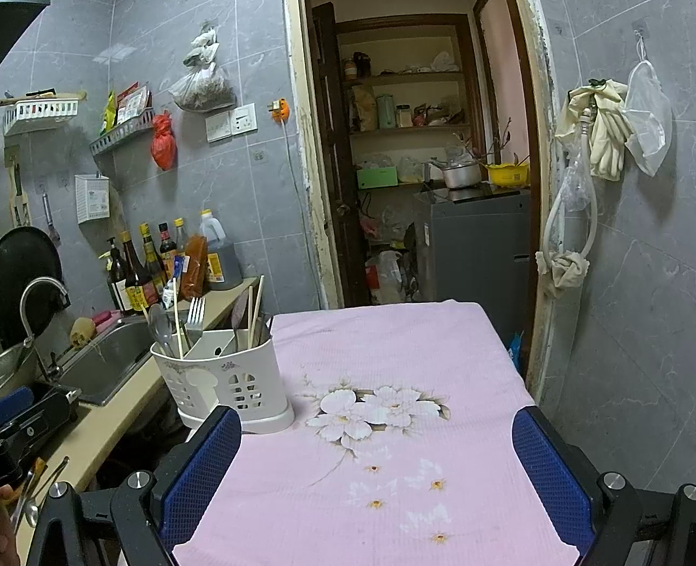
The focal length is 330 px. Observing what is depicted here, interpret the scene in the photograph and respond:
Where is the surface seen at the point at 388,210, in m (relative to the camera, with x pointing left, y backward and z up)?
(-0.257, -2.129, 0.477)

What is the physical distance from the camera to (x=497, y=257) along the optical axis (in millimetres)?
1294

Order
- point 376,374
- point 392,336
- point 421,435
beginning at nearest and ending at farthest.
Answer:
point 421,435 < point 376,374 < point 392,336

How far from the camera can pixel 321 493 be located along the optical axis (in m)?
0.300

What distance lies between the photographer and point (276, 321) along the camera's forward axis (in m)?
0.715

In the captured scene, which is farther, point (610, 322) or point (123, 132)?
point (123, 132)

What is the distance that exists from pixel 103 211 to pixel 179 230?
0.302 m

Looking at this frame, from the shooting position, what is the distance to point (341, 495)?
29.4cm

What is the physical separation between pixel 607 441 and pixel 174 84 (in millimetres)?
1683

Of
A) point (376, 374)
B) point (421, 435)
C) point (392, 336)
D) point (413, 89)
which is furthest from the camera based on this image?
point (413, 89)

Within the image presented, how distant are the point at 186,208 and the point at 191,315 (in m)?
0.712

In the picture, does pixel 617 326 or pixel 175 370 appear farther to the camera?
pixel 617 326

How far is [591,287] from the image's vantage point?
2.692 ft

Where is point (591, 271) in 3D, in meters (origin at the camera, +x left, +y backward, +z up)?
(-0.740, -0.814, 0.055)

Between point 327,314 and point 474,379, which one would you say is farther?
point 327,314

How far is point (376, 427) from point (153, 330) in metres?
0.331

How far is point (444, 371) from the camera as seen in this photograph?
47.9 centimetres

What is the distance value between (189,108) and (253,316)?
2.565 ft

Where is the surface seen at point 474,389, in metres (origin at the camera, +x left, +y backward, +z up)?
(-0.179, -0.428, -0.149)

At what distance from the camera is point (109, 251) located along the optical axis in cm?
92.6

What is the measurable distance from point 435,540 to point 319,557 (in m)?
0.109

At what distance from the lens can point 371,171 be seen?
1993 millimetres

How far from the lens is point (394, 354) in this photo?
0.542m
